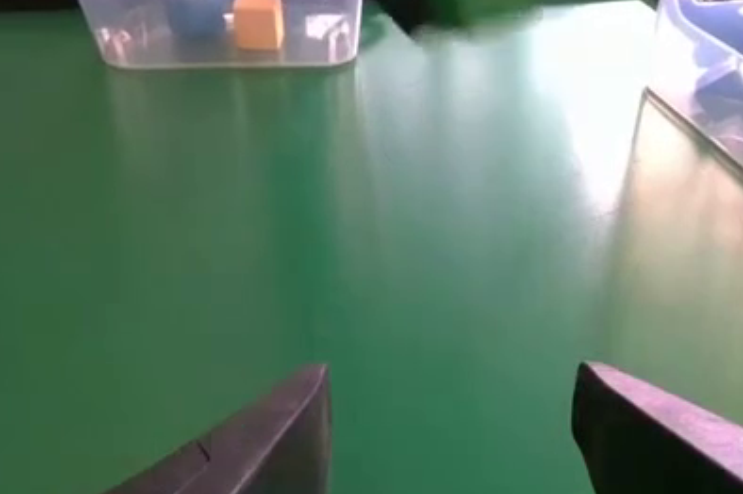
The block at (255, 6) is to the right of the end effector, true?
Nope
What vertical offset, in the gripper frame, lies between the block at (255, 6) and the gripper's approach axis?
Up 8.6 centimeters
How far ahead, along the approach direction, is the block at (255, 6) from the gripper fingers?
36.3 centimeters
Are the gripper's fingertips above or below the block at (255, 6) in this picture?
Below
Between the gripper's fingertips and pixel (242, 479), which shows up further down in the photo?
Pixel (242, 479)
